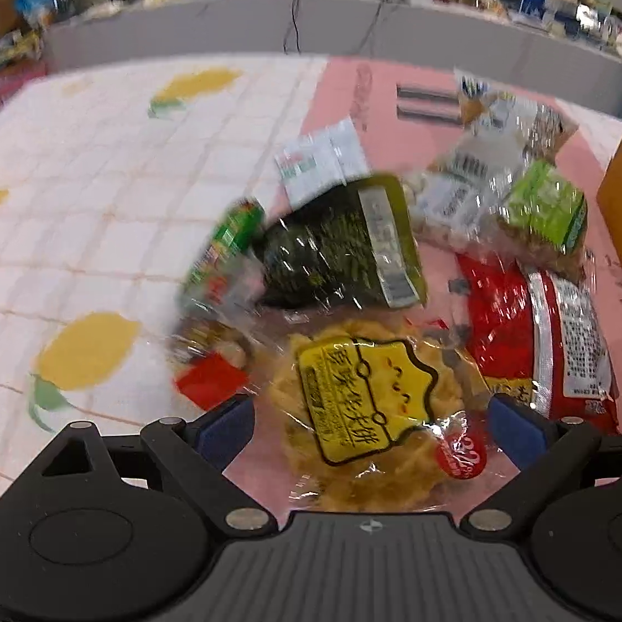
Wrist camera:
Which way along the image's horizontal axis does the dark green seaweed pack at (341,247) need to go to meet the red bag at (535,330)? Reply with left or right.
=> right
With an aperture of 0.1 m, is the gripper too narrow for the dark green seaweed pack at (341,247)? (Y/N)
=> N
